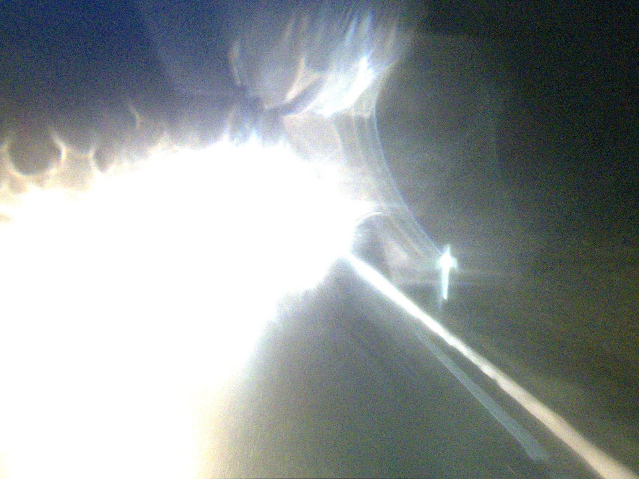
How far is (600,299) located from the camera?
61.6ft

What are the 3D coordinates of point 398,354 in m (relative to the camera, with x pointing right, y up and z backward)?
(0.86, -1.24, -14.90)

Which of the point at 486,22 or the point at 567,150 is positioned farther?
the point at 486,22

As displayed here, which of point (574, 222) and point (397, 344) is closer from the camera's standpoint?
point (397, 344)

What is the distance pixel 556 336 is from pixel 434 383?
487cm

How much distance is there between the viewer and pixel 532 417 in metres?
10.5

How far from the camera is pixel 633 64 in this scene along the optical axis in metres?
26.9

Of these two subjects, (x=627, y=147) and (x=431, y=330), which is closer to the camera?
(x=431, y=330)

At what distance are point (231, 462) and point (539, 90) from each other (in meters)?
33.6

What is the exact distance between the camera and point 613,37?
28004 mm

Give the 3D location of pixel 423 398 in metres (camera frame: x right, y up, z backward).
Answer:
(0.86, -1.32, -11.38)

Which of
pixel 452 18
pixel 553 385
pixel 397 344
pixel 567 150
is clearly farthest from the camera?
pixel 452 18

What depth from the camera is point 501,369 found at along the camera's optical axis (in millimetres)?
13031

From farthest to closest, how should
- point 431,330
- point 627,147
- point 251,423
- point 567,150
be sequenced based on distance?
point 567,150
point 627,147
point 431,330
point 251,423

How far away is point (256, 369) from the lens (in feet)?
43.5

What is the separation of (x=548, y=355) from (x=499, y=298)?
1017cm

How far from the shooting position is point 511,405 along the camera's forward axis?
10819 millimetres

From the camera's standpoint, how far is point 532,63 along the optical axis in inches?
1612

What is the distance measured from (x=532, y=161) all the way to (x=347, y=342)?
22891mm

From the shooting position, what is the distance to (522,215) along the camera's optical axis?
37658 mm

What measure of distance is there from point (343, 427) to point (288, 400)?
1310mm

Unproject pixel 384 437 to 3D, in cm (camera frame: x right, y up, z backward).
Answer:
(45, -135, -941)

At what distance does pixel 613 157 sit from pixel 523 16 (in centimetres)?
872
